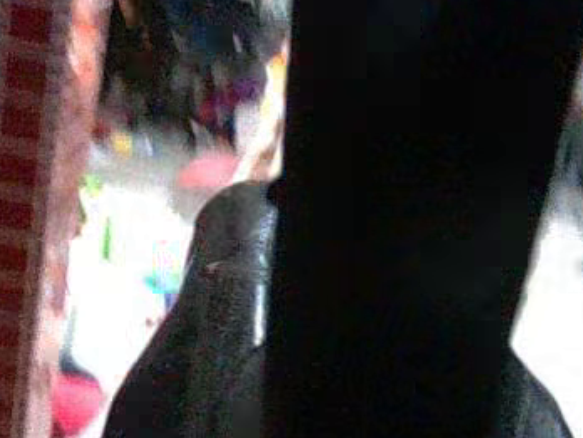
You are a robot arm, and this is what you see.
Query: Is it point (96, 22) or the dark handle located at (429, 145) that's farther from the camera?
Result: Point (96, 22)
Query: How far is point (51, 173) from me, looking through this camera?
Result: 0.671 m
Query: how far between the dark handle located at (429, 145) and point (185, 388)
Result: 0.035 m
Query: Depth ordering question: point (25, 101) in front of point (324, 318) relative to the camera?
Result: No
